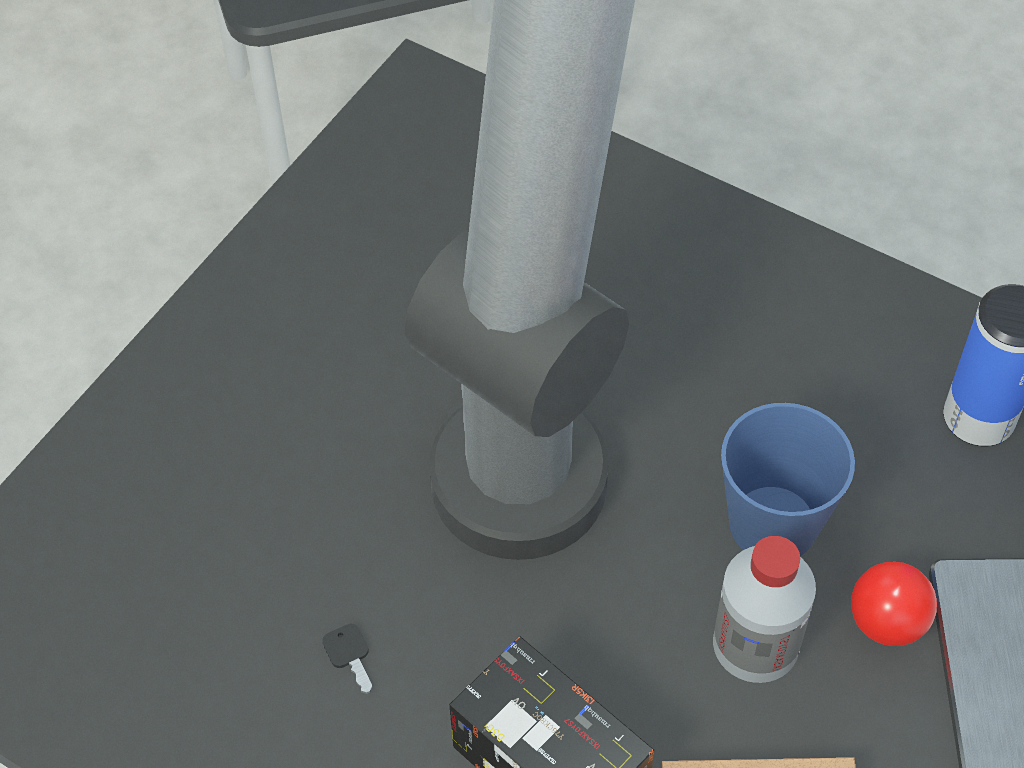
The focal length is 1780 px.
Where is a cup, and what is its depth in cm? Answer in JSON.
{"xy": [784, 473], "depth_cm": 127.1}
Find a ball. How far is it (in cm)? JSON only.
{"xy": [894, 603], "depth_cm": 117.5}
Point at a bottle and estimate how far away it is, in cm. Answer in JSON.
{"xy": [763, 610], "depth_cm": 112.9}
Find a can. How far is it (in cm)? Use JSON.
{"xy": [990, 371], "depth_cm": 122.9}
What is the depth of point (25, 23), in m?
2.72
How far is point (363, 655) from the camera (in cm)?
121.3
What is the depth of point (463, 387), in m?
1.17
